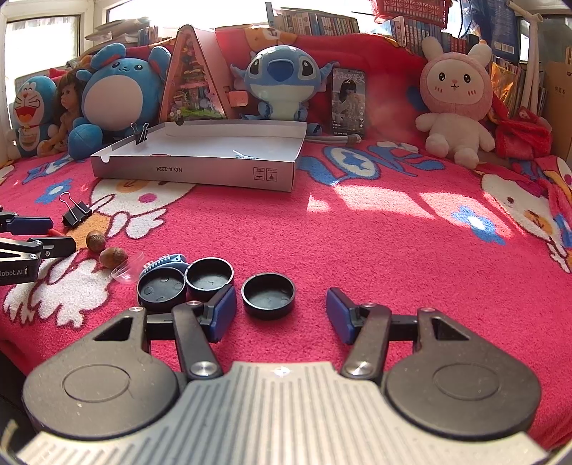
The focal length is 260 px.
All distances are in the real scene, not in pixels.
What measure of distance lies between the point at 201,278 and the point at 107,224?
0.15 metres

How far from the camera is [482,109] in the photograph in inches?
15.00

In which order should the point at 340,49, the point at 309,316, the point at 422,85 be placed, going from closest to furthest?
the point at 309,316 → the point at 422,85 → the point at 340,49

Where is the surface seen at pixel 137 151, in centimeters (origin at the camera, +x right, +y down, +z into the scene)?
(-25.8, -13.6, 41.0)

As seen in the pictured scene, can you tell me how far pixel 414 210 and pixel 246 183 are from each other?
18.8 cm

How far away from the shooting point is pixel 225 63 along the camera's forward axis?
505 millimetres

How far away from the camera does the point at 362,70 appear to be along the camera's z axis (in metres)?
0.49

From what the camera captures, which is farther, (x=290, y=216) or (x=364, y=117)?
(x=364, y=117)

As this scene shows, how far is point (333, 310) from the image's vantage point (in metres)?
0.13

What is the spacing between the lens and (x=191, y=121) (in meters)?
0.49

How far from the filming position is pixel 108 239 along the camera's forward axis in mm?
210

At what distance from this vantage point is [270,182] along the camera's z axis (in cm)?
29.0

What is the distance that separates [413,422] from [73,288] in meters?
0.22

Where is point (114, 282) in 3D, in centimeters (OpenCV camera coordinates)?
(-12.5, 4.1, 16.8)

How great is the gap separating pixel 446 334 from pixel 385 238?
0.518ft

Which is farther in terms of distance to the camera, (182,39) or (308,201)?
(182,39)

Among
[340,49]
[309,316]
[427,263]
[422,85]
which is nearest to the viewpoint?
[309,316]

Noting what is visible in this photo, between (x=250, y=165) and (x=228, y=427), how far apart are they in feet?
0.87

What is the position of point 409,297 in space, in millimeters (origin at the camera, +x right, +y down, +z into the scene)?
(87, 48, 165)

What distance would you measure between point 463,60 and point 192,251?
580 mm

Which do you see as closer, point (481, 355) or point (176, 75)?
point (481, 355)

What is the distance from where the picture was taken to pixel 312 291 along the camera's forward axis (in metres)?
0.17

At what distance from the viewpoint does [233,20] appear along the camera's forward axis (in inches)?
25.49
